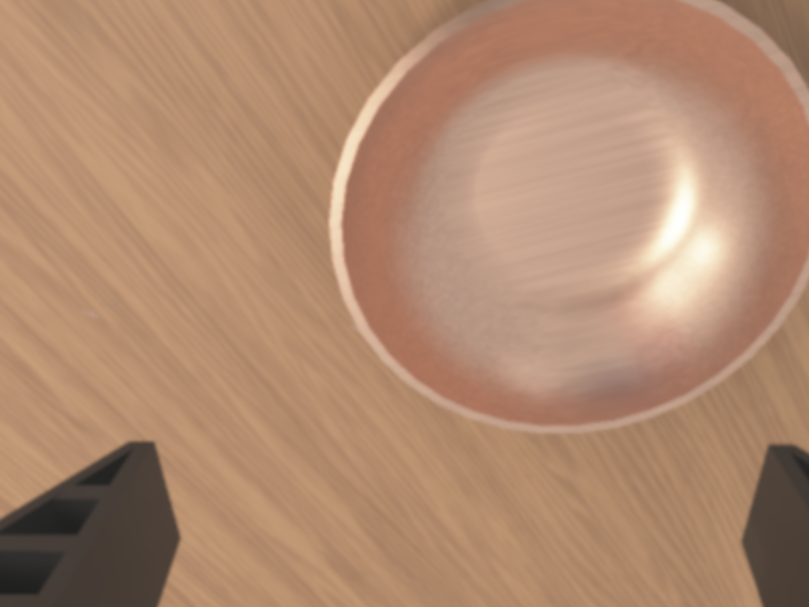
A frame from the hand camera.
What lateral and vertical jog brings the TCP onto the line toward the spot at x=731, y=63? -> Go 7.1cm to the right and 2.0cm up.
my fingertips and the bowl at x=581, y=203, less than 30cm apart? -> yes
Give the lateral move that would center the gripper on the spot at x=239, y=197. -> Maybe 7.0cm to the left.
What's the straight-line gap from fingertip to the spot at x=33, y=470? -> I estimate 26.4cm.
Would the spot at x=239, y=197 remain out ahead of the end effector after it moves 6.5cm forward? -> yes
